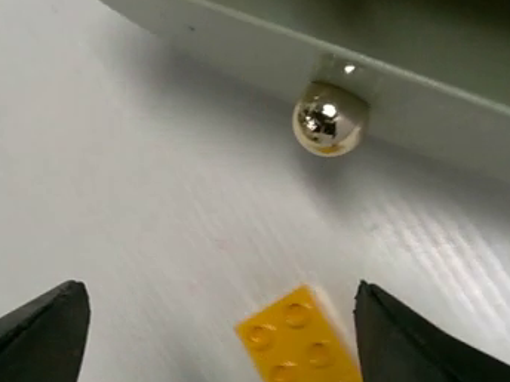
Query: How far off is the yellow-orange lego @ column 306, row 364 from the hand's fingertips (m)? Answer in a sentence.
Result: Measured from the fingertips, the yellow-orange lego @ column 306, row 364 is 0.072 metres away.
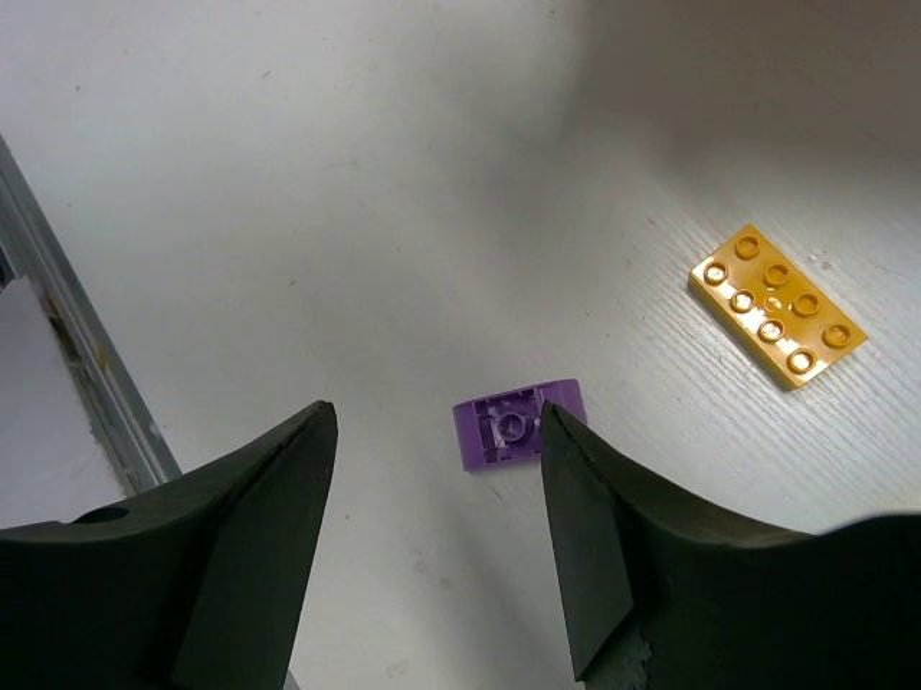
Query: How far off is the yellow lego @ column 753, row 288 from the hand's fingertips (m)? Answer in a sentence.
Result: Measured from the fingertips, the yellow lego @ column 753, row 288 is 0.153 metres away.
